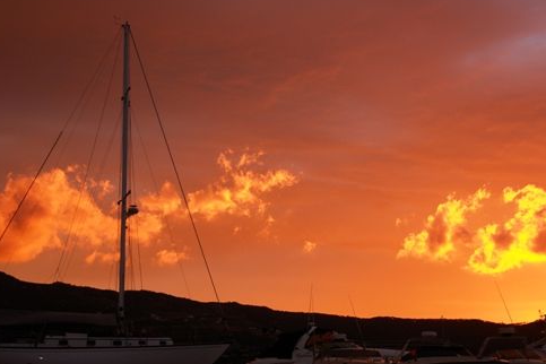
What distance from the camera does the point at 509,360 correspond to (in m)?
27.0

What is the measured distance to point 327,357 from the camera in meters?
27.7

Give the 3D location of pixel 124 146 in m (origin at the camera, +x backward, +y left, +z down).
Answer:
(-42.82, 8.19, -1.97)

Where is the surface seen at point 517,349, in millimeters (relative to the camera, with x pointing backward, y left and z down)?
(-27782, -8909, 6125)

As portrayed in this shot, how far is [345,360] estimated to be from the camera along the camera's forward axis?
85.8 ft

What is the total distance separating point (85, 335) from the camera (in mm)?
36385

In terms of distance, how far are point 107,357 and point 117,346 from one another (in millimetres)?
660

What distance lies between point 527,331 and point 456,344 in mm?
15371

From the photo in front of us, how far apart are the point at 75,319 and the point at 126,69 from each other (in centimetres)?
1519

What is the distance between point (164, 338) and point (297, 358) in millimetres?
6566

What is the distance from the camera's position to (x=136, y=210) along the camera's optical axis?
41.2m

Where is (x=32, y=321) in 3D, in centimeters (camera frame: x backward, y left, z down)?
(-3586, 1114, 646)

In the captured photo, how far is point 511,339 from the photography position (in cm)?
2943

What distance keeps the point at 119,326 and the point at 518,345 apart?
18.7 metres

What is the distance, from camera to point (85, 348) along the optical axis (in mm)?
35594

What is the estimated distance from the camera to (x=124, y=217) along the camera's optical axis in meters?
41.5

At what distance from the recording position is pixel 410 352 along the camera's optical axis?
26.1 meters

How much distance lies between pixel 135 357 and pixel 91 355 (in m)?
2.01
